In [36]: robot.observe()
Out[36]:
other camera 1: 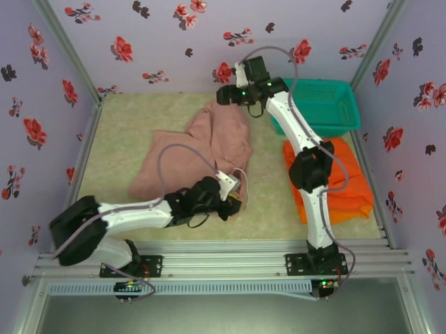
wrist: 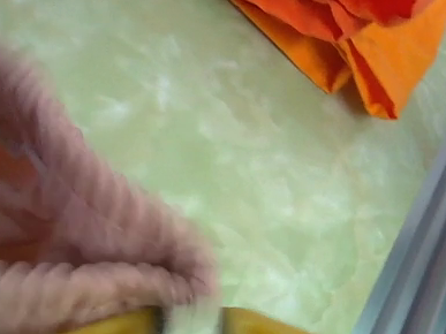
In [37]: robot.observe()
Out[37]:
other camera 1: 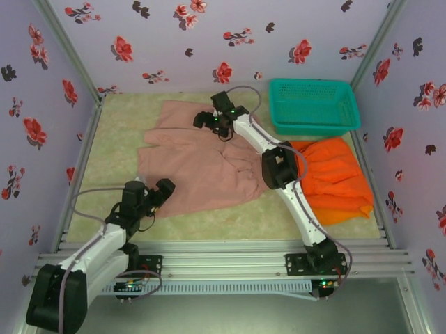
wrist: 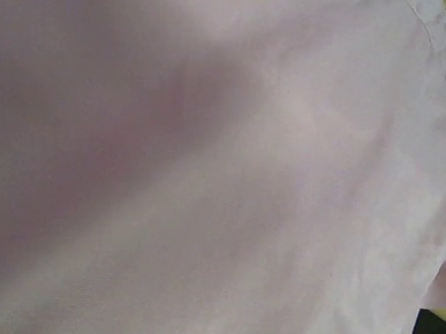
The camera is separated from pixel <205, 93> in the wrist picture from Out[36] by 25.5 centimeters.
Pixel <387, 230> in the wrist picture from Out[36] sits 27.9 centimeters from the camera.
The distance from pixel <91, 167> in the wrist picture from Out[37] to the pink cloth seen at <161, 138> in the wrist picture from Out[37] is 2.6 centimeters.
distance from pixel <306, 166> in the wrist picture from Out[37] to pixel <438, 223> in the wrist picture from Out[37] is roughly 14.1 centimeters
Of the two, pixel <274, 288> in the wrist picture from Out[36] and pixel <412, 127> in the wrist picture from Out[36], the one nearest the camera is pixel <274, 288> in the wrist picture from Out[36].
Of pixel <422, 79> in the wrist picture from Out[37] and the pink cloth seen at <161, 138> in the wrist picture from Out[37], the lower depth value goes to the pink cloth seen at <161, 138> in the wrist picture from Out[37].
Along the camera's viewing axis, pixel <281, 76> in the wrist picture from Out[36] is 28.9 centimeters out.
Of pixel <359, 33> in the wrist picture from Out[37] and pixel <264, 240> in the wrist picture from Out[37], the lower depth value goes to pixel <264, 240> in the wrist picture from Out[37].
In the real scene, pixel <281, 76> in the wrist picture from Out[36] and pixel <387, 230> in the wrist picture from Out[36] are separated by 11.3 centimeters, point to point.
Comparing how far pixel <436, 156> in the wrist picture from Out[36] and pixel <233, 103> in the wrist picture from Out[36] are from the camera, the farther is pixel <436, 156> in the wrist picture from Out[36].
